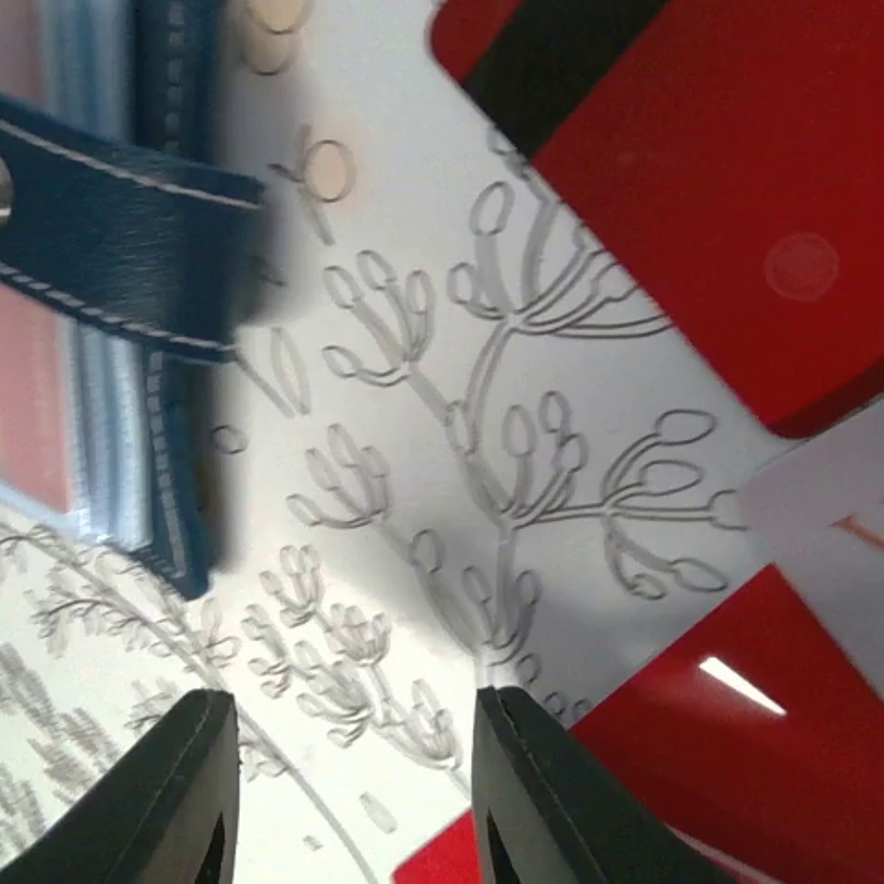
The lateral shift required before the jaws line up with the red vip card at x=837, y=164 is 3.7 cm to the right.
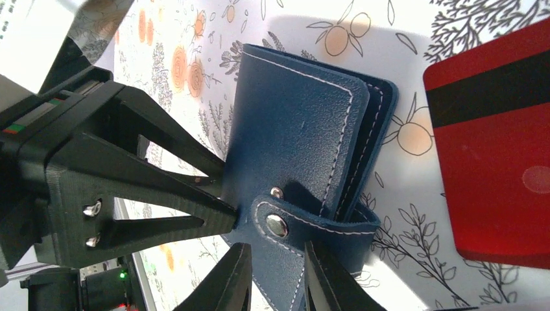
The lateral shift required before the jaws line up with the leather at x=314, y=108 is 1.0 cm to the right.
